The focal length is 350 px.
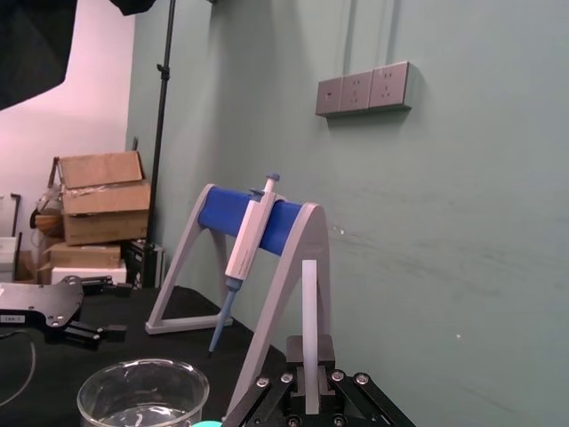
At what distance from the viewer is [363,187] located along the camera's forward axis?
82.7 cm

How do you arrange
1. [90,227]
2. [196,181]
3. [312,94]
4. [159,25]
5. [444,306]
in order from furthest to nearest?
[159,25] → [90,227] → [196,181] → [312,94] → [444,306]

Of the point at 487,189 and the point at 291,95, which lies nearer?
the point at 487,189

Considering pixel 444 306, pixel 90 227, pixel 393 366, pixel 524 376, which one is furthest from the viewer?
pixel 90 227

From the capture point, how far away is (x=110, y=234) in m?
1.765

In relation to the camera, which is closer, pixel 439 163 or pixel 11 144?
pixel 439 163

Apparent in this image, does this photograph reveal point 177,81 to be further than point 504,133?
Yes

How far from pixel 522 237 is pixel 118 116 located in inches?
101.88

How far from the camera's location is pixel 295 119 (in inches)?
40.28

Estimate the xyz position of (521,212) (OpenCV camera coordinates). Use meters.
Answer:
(0.386, -0.012, 0.574)

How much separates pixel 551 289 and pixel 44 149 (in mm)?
2694

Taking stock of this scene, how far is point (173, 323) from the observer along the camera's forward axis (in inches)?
24.97

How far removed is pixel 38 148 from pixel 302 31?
6.755ft

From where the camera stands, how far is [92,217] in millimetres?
1705

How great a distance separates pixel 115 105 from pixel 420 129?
7.725 ft

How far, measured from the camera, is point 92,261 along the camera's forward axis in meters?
1.670

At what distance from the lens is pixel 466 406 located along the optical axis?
0.627 m

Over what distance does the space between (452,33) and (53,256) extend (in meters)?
1.791

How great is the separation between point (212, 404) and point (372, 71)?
2.344 feet

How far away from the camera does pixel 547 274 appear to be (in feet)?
1.786

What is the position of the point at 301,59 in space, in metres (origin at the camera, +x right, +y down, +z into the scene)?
(0.040, -0.464, 1.010)

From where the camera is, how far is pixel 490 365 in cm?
60.0

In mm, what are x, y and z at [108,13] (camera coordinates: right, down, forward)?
(-1194, -1369, 2310)
